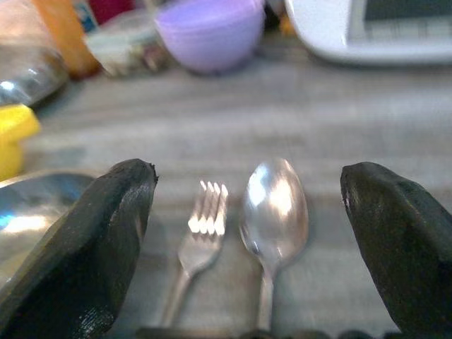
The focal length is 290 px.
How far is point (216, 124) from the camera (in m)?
0.292
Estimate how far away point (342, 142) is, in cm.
23.5
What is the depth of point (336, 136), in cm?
24.2
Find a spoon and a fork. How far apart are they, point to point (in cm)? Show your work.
Spoon: pixel (273, 229), depth ≈ 16.5 cm
Fork: pixel (201, 244), depth ≈ 16.8 cm
Offset in the image plane ≈ 4.3 cm
Depth offset = 16.8 - 16.5 = 0.3 cm
Straight-line distance = sqrt(offset in the image plane^2 + depth offset^2) = sqrt(4.3^2 + 0.3^2) = 4.3 cm
